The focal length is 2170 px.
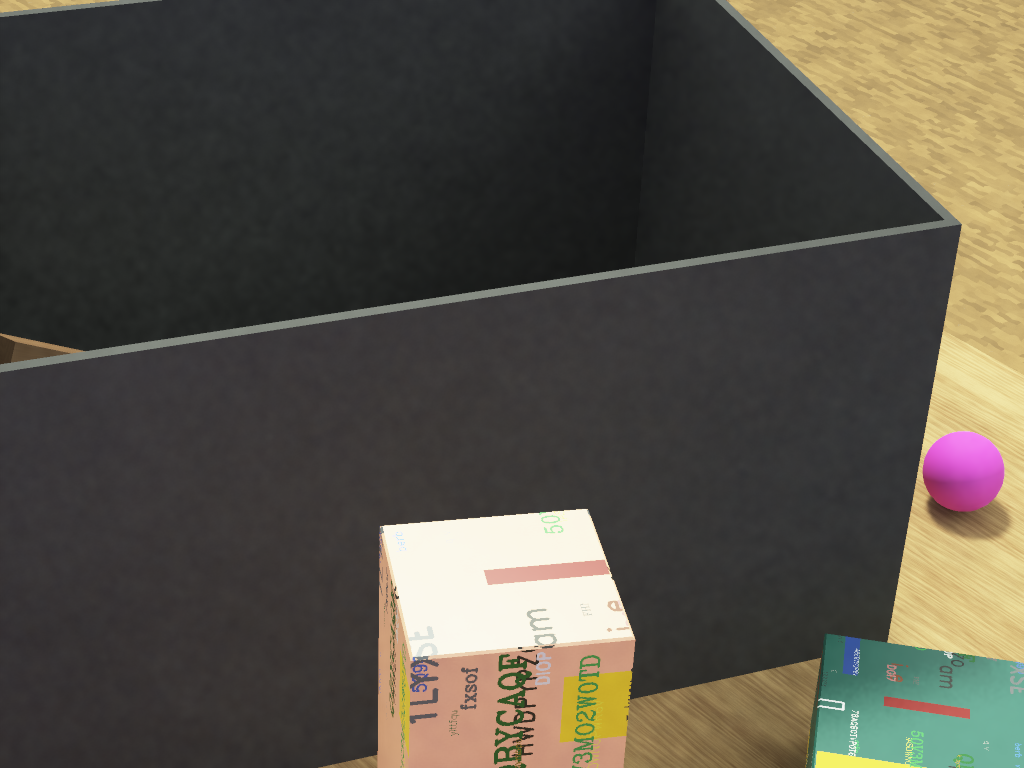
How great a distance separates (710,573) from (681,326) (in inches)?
5.20

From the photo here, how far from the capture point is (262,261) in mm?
1118

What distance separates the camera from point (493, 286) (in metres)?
1.18

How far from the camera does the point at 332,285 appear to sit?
44.91 inches

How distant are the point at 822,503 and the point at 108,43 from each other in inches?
15.64

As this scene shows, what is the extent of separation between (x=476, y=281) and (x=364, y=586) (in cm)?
33.6

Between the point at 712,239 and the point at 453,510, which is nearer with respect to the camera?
the point at 453,510

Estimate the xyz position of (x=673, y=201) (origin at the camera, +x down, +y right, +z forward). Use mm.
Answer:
(-95, 84, 1136)

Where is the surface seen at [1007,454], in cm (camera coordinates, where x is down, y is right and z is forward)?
(3.6, 25.6, 112.4)

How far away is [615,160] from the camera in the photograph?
3.806 feet

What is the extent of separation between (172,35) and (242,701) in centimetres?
33.7

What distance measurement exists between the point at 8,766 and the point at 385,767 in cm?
19.3

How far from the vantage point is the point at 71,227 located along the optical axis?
106.9cm

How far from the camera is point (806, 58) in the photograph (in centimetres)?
359.2

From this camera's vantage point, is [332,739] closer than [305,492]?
No

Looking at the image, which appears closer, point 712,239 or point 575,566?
point 575,566

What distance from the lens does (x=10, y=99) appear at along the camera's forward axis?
1022mm

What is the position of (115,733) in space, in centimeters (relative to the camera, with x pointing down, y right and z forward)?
(13.9, -15.8, 86.3)

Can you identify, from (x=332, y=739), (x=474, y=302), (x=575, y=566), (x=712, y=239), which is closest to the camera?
(x=575, y=566)

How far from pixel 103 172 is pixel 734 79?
30.9cm

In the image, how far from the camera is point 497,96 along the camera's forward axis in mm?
1113

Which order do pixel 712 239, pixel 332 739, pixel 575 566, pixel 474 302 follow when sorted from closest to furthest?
pixel 575 566
pixel 474 302
pixel 332 739
pixel 712 239

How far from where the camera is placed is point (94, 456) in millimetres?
788
